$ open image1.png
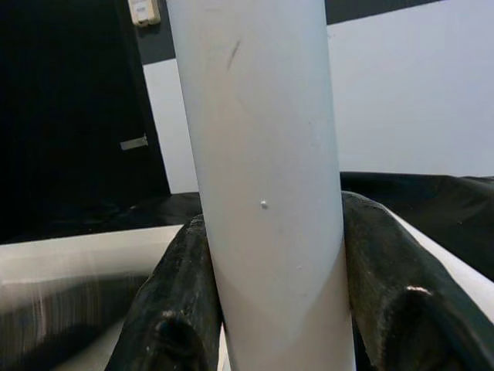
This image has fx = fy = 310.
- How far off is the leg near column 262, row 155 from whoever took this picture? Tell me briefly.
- Close to 2.5 inches.
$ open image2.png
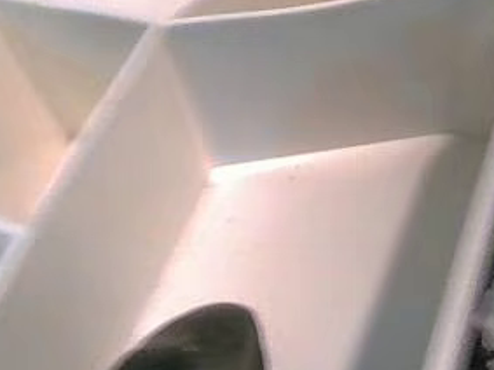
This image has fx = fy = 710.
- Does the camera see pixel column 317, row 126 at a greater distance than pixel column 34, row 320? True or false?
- true
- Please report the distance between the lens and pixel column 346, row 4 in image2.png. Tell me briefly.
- I'd estimate 5.3 inches.
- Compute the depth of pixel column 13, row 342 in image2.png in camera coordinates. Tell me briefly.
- Somewhere near 4.4 inches.
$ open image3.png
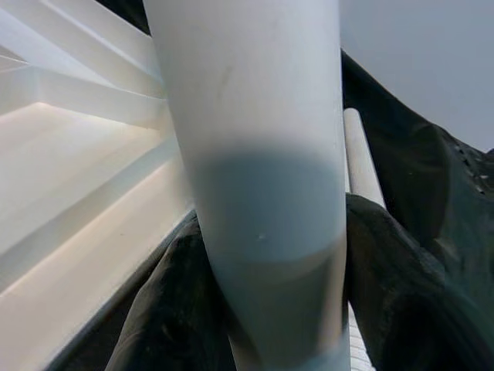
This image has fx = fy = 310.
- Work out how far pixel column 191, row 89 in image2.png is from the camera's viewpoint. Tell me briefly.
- 6.0 inches, roughly.
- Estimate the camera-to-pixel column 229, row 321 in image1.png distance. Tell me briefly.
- 2.9 inches from the camera.
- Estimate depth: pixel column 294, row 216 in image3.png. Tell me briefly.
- 2.4 inches or so.
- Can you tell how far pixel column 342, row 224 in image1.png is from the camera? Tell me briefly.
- I'd estimate 2.9 inches.
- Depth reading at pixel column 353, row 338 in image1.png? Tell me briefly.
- Pixel column 353, row 338 in image1.png sits about 3.1 inches away.
